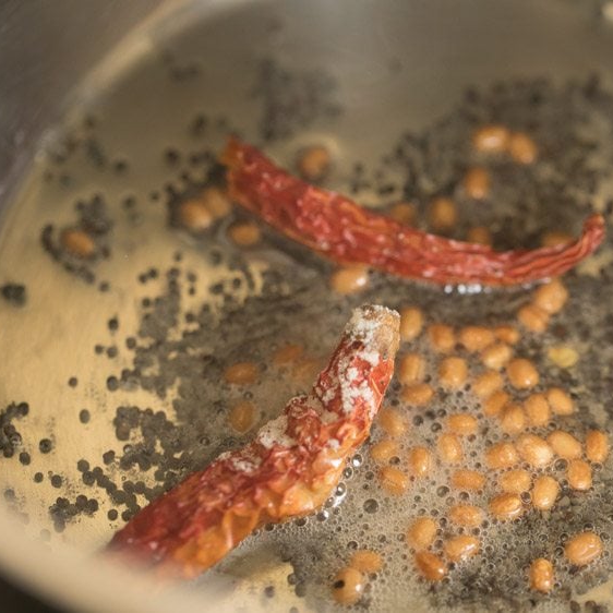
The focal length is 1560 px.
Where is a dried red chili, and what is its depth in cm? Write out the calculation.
Location: (385, 233)
Edge pixels: (228, 188), (568, 269)
Span in the image = √((568 − 228)² + (269 − 188)²) = 350 px
Actual span ≈ 5.4 cm
Depth = focal length × actual span / span in the image = 1560 × 5.4 / 350 = 24.1 cm
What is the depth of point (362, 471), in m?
0.228
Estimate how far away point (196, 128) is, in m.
0.260
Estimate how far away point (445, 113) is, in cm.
26.2
